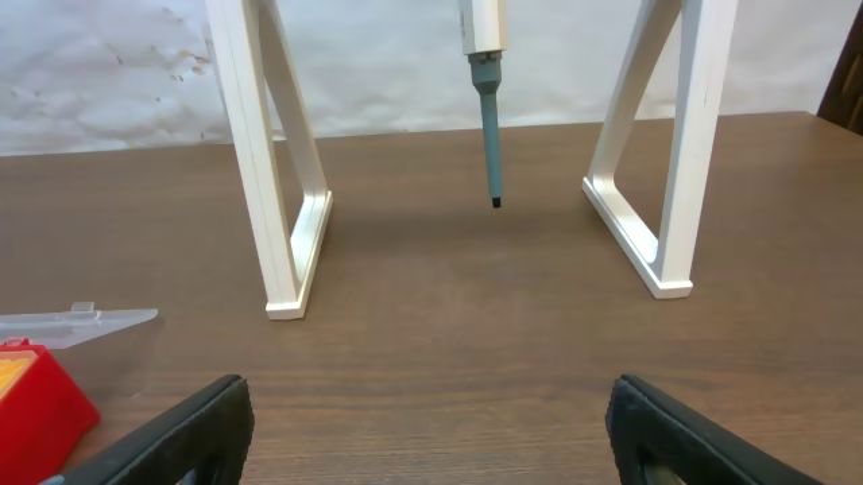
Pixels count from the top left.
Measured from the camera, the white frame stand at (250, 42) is 10 in away.
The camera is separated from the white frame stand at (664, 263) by 12 in.
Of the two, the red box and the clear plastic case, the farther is the clear plastic case.
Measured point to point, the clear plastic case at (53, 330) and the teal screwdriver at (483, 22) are 14 in apart.
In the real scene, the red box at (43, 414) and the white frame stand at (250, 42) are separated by 9 in, point to point.
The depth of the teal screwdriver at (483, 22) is 9 in.
